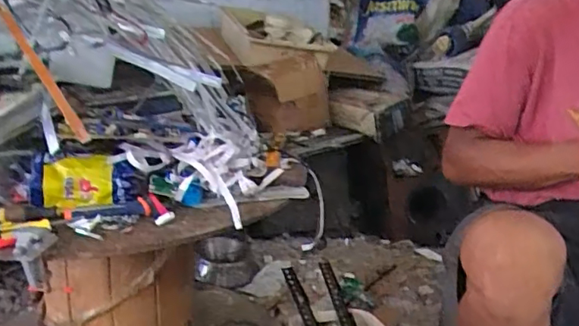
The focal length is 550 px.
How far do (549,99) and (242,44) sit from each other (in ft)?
2.88

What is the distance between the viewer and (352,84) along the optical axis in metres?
1.88

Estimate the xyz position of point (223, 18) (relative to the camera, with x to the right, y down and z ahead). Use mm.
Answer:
(-205, -451, 1721)

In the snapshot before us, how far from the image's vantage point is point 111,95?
1498mm

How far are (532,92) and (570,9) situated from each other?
15.6cm

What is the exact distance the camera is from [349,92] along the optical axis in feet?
5.99

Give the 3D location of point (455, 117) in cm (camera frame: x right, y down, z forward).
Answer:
(31.9, -8.7, 106.0)

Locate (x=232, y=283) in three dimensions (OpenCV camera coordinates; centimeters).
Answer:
(-16.0, 33.6, 154.2)

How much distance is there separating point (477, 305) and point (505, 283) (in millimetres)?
52

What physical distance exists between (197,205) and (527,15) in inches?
26.41

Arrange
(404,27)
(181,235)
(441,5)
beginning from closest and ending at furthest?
1. (181,235)
2. (404,27)
3. (441,5)

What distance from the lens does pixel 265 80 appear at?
166.7 centimetres

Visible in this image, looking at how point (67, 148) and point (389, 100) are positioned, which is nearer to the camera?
point (67, 148)

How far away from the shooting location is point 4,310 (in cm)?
143.4

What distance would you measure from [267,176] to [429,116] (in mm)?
1039

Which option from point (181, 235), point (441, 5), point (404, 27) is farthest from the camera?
point (441, 5)

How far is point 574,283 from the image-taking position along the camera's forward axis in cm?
90.7

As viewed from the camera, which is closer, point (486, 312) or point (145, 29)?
point (486, 312)

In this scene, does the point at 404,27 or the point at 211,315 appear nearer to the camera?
the point at 211,315

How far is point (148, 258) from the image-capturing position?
38.01 inches

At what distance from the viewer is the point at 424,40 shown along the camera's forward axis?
2148 mm

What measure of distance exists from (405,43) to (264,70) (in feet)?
2.44

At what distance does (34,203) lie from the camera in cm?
83.2
